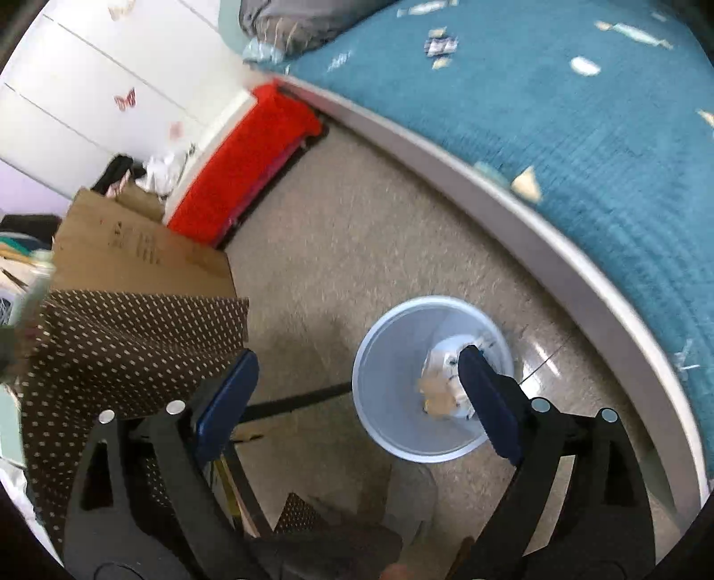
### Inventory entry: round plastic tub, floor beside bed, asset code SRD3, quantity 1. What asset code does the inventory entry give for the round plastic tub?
The asset code for the round plastic tub is SRD3.

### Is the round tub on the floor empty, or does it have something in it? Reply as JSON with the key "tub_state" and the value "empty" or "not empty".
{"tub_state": "not empty"}

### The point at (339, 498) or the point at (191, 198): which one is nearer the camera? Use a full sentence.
Between the point at (339, 498) and the point at (191, 198), the one more in the foreground is the point at (339, 498).

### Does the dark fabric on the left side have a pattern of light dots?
Yes, it does.

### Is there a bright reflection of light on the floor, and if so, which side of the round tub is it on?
Yes, on the right side

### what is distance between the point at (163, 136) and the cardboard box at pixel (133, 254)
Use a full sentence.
The direct distance between the point at (163, 136) and the cardboard box at pixel (133, 254) works out to 70.7 centimetres.

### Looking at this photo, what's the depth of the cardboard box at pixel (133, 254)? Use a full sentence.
In camera coordinates, the cardboard box at pixel (133, 254) has a depth of 73.9 centimetres.

